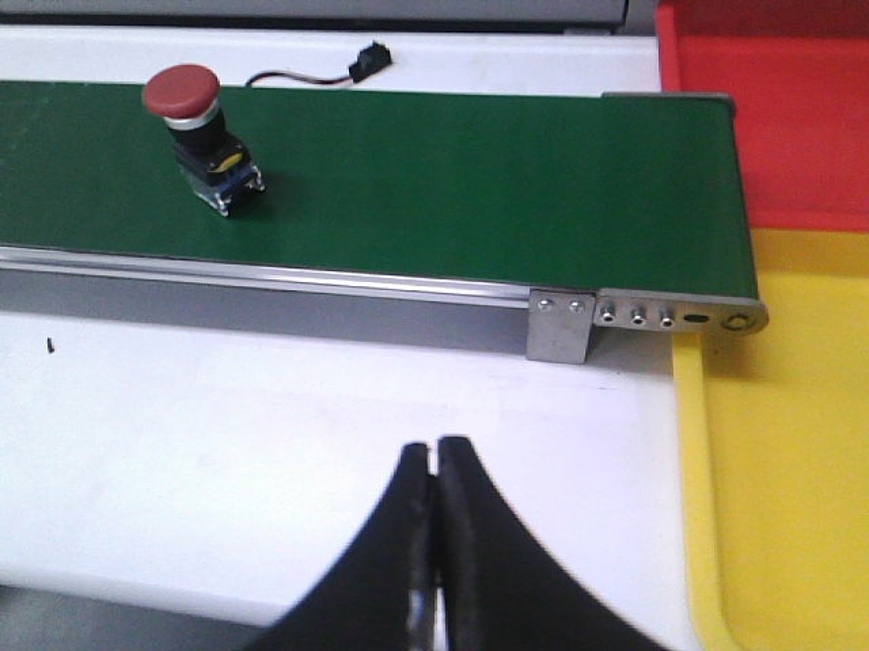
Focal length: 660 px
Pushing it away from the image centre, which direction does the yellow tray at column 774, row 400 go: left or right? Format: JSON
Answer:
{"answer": "right"}
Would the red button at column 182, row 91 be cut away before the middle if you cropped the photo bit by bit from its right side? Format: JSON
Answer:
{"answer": "no"}
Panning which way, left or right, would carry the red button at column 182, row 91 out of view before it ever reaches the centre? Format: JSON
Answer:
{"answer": "right"}
